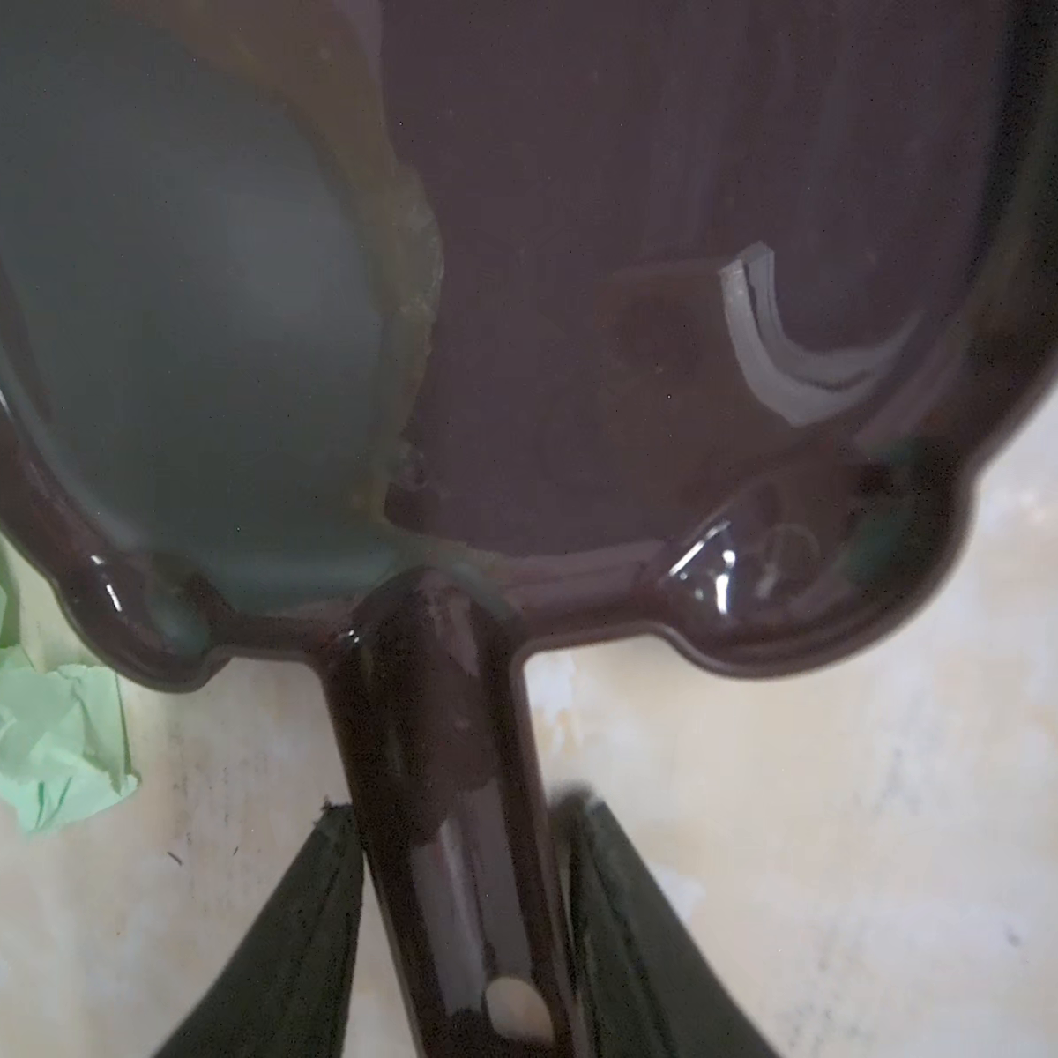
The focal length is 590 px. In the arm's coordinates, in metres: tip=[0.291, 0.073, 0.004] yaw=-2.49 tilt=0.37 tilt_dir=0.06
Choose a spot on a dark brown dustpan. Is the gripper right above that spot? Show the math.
Dark brown dustpan: pixel (655, 255)
Where the gripper would land: (457, 845)
Offset right in the picture ~ 0.024 m
Offset up in the picture ~ 0.082 m
Picture right, in the arm's axes = (cos(yaw), sin(yaw)) = (cos(-2.49), sin(-2.49)) = (-0.795, -0.606)
Picture up, in the arm's axes = (-sin(yaw), cos(yaw)) = (0.606, -0.795)
Move = offset right * picture right + offset up * picture up = 0.024 * (-0.795, -0.606) + 0.082 * (0.606, -0.795) = (0.031, -0.080) m
Target = tip + move = (0.291, 0.073) + (0.031, -0.080) = (0.322, -0.007) m
Distance to move = sqrt(0.031**2 + (-0.080)**2) = 0.086 m
Lined up (within 0.02 m)? 0.086 >= 0.02, so no
